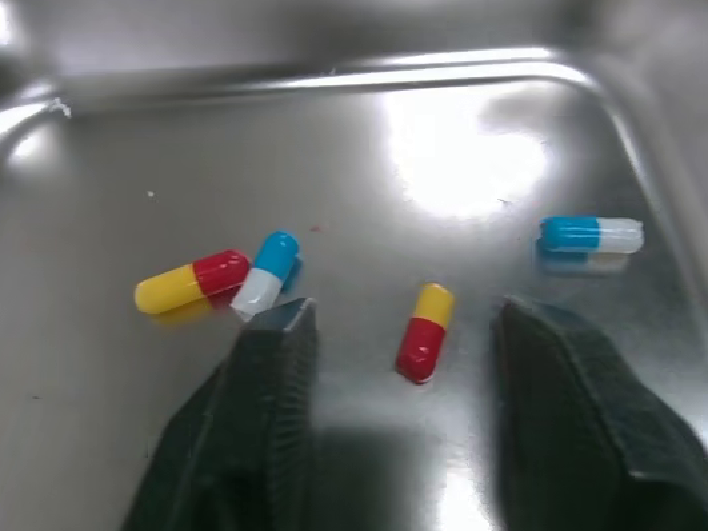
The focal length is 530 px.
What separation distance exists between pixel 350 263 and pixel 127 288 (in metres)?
0.047

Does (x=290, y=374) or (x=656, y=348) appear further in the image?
(x=656, y=348)

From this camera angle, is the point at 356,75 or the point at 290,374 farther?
the point at 356,75

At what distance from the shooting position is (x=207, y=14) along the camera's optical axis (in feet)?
0.423

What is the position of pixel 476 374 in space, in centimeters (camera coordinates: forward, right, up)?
(9.7, 2.3, -2.0)

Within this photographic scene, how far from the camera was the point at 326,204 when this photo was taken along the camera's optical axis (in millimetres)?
118

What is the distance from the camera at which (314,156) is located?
0.409 ft

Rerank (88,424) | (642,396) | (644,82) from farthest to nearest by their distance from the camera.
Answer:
(644,82)
(88,424)
(642,396)

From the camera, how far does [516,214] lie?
0.113 m

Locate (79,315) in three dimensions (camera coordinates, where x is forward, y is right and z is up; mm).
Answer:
(107, -56, -10)

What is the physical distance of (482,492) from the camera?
0.283 feet

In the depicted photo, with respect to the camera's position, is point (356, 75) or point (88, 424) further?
point (356, 75)

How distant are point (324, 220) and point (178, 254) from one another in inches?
1.27

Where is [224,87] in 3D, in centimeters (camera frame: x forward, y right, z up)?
(13.5, -3.3, 4.6)

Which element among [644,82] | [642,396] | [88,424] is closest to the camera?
[642,396]

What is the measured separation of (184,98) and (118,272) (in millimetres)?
51

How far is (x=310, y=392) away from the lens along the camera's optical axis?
92 millimetres

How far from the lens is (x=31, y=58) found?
0.427 feet

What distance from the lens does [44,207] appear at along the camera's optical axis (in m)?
0.122

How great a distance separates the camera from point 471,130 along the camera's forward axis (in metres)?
0.126

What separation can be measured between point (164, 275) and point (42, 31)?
0.075 meters

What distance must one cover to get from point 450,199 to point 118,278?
0.073m
